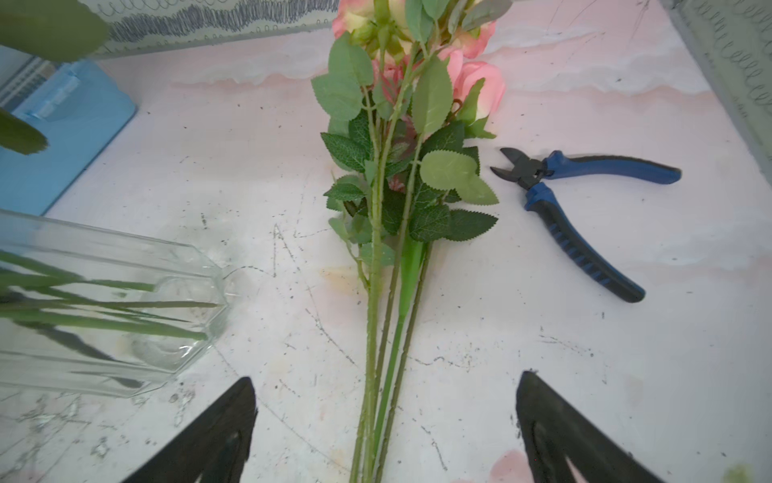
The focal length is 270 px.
Is the bloom located at (475,71) sitting left or right of the fingertips? Tell me briefly.
=> Right.
Is the blue box located at (68,99) sitting left or right of the fingertips? Tell me briefly.
=> Left.
Going 140mm along the direction the fingers point: short of the bloom located at (475,71) still? Answer yes or no.
=> Yes.
What's the vertical misalignment between the gripper heading and the bloom located at (475,71), seen in the wrist cam, in mm? Tell me briefly.
=> Target offset 103mm up.
If we only count the gripper's forward direction, how far is the blue box located at (68,99) from the fingertips, in mm? Tell me briefly.
=> 243mm in the pointing direction.
